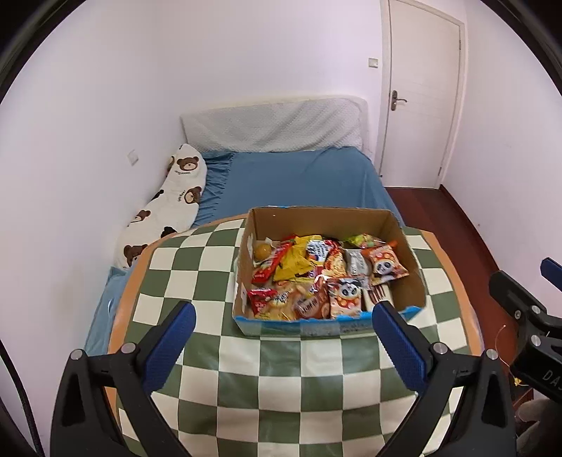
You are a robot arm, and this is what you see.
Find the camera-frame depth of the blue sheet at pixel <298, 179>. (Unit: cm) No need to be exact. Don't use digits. one hundred thirty-seven centimetres
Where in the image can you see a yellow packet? <293, 262>
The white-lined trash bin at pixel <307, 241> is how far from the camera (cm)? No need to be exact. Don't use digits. not in the image
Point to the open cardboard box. <325, 215>
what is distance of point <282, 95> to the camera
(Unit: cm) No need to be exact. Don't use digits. one hundred forty-four centimetres
